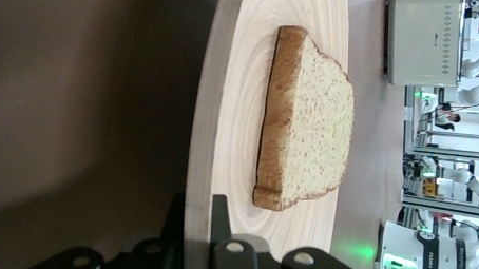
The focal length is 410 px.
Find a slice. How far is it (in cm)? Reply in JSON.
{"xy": [305, 137], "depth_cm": 27.5}
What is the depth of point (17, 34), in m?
0.149
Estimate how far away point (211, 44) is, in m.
0.132
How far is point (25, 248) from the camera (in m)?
0.154
